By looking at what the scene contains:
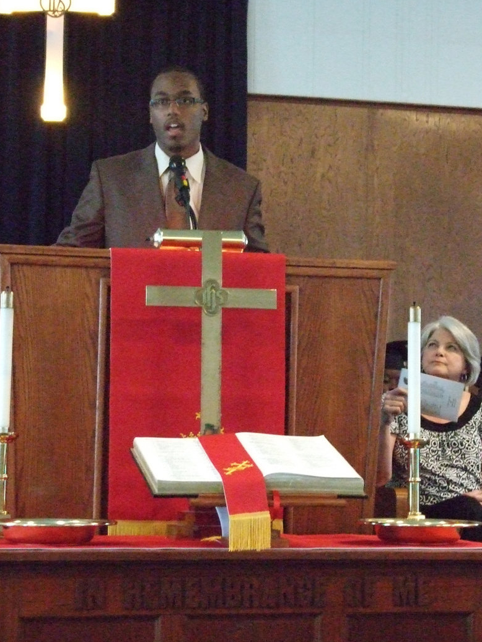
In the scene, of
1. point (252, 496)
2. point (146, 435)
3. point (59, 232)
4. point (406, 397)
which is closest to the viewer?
point (252, 496)

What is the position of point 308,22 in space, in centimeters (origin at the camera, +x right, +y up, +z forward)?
(39, 171, 1283)

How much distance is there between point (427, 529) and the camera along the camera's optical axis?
185 inches

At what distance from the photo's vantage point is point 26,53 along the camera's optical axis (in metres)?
12.2

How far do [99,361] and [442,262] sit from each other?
8078mm

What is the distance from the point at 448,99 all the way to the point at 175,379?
8061 millimetres

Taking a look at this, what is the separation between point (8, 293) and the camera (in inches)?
189

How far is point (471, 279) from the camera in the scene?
13199 millimetres

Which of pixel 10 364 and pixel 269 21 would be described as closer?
pixel 10 364

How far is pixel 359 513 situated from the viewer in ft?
17.8

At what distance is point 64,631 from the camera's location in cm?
416

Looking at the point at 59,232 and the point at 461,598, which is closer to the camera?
the point at 461,598

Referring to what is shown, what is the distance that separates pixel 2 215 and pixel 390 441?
5099mm

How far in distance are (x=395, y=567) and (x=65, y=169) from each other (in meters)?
7.94

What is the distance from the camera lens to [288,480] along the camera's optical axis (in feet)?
14.4

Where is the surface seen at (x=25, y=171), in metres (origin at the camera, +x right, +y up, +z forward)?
(-1.17, 0.81, 12.13)

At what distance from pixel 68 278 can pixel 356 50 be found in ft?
25.8

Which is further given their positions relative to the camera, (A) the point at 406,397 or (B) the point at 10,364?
(A) the point at 406,397

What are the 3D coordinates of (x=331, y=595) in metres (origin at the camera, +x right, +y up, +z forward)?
(0.18, -0.54, 4.40)

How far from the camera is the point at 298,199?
13.0m

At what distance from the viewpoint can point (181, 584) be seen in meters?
4.29

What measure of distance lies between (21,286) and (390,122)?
810 cm

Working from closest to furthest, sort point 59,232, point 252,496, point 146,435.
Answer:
point 252,496, point 146,435, point 59,232
